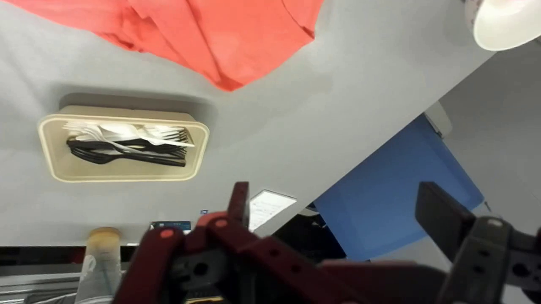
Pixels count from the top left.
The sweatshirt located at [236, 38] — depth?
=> 409 mm
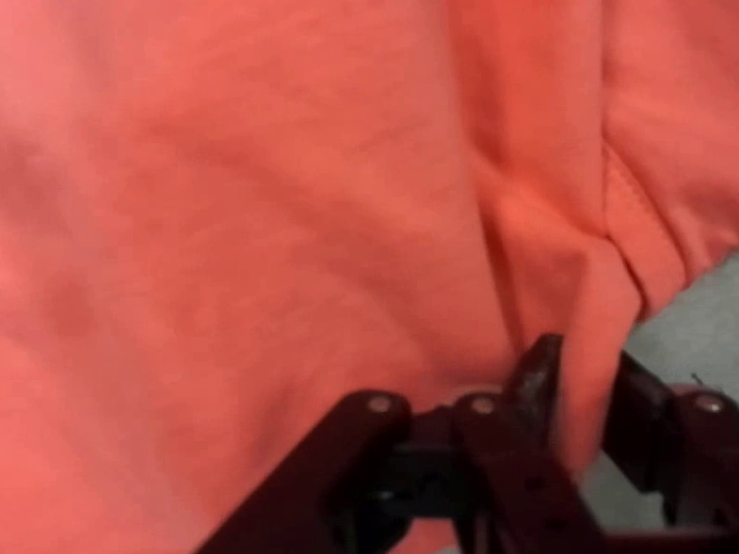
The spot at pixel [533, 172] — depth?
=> 147 mm
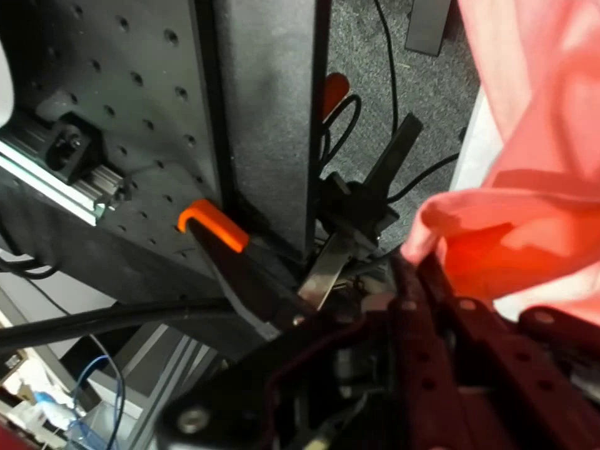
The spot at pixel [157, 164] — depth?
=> 249 mm
